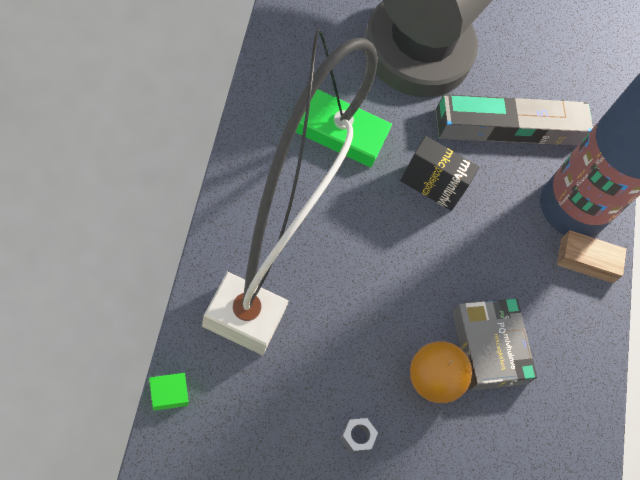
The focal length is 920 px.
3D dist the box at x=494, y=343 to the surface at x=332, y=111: 0.330 metres.
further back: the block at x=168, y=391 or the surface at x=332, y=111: The surface at x=332, y=111.
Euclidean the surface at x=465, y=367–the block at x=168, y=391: 0.306 metres.
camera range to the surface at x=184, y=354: 0.964 metres.
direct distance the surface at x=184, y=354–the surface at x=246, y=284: 0.105 metres.
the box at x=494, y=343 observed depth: 0.997 metres.
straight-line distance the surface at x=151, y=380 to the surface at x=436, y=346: 0.296 metres.
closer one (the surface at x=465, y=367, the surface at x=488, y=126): The surface at x=465, y=367.
